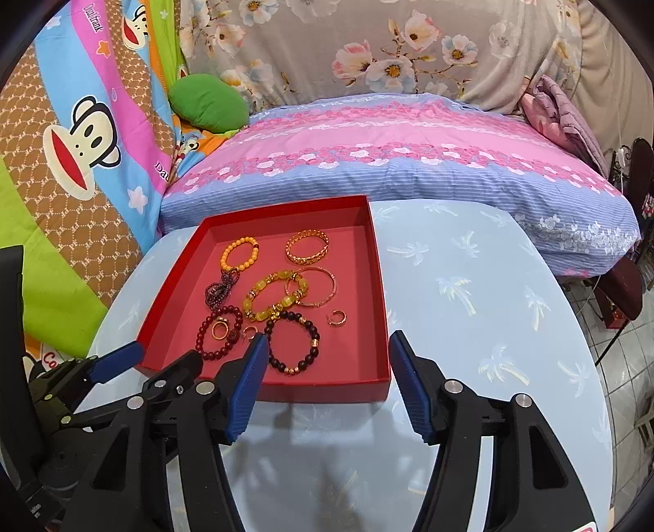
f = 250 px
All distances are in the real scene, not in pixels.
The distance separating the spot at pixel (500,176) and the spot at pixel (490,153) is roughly 5.2 inches.
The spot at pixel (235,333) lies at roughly 9.4 inches from the camera.
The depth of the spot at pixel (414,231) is 12.4 inches.
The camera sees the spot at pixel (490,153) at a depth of 17.0 inches.
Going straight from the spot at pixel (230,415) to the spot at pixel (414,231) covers 12.0 inches.
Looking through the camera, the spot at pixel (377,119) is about 26.1 inches away.
